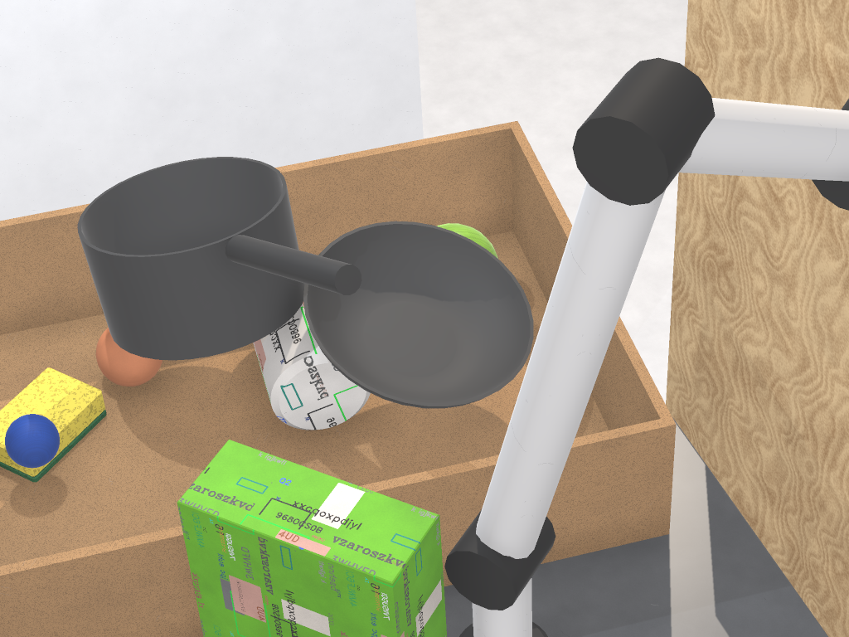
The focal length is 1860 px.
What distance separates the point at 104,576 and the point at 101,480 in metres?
0.208

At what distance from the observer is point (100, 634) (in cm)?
134.6

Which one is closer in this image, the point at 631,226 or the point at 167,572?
the point at 631,226

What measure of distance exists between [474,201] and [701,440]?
48.7cm

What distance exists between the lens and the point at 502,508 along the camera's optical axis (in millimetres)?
1185

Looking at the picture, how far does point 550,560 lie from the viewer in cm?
142.3

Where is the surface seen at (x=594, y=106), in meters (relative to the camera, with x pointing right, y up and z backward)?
(0.312, 0.390, -3.418)

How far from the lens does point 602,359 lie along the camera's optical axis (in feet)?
3.557

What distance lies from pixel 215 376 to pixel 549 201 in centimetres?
32.2

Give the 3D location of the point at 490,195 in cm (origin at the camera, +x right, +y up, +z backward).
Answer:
(6.0, 11.2, -168.8)

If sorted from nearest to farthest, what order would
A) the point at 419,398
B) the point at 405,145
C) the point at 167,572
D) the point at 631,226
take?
the point at 631,226, the point at 167,572, the point at 419,398, the point at 405,145

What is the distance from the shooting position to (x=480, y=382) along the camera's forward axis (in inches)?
58.74

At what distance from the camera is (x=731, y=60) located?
169.2 cm

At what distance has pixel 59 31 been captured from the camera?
5.924 ft

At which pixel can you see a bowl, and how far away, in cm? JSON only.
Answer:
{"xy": [422, 316], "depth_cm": 153.8}

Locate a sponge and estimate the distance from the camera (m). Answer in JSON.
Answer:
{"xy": [58, 406], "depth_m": 1.532}

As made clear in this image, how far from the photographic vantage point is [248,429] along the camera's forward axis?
1.543 metres

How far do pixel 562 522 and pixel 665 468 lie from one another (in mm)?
88

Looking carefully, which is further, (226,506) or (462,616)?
(462,616)
